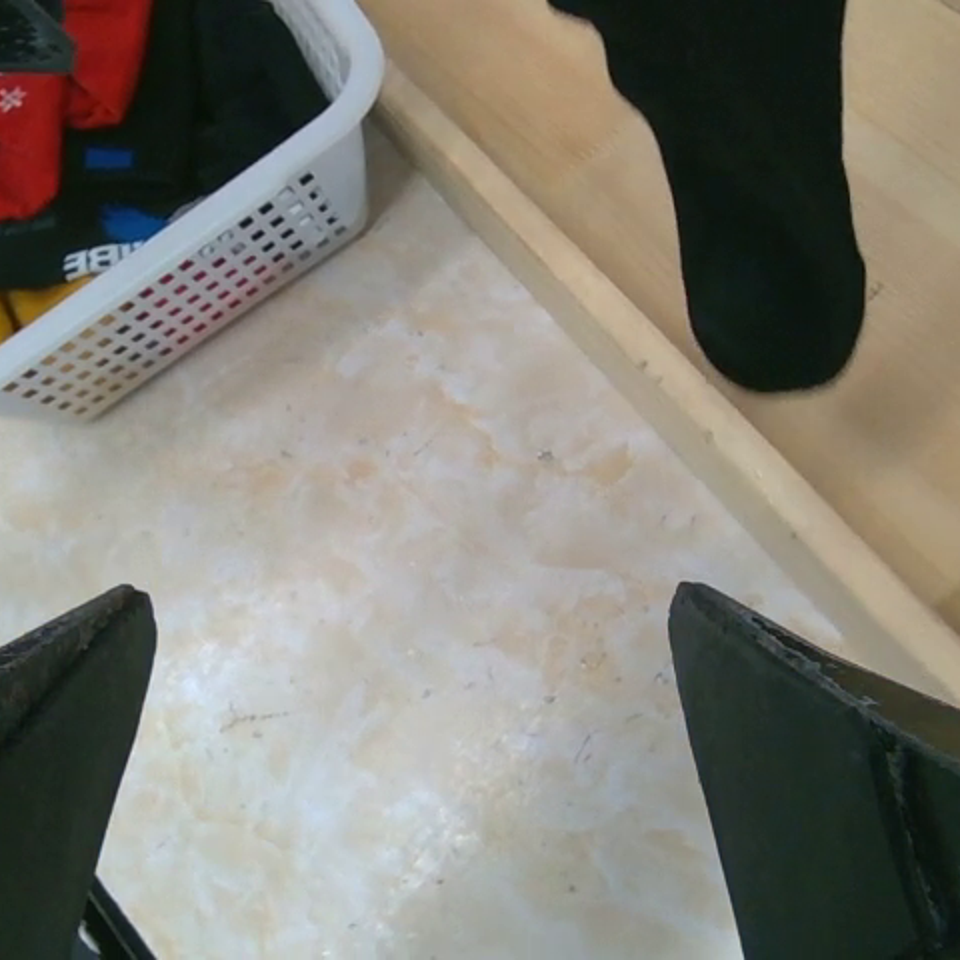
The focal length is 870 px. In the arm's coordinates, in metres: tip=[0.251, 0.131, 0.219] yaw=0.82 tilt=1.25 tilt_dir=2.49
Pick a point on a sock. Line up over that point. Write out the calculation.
Sock: pixel (725, 65)
Going straight down, the gripper lands at: (561, 725)
Gap right in the image ~ 0.065 m
Gap up in the image ~ 0.112 m
Image right, in the arm's axes = (cos(yaw), sin(yaw)) = (cos(0.82), sin(0.82)) = (0.682, 0.731)
Image up, in the arm's axes = (-sin(yaw), cos(yaw)) = (-0.731, 0.682)
Move = gap right * image right + gap up * image up = 0.065 * (0.682, 0.731) + 0.112 * (-0.731, 0.682) = (-0.038, 0.124) m
New position = tip + move = (0.251, 0.131) + (-0.038, 0.124) = (0.213, 0.255) m
Distance to move = sqrt((-0.038)**2 + 0.124**2) = 0.130 m
Already lined up (within 0.02 m)? 0.130 >= 0.02, so no
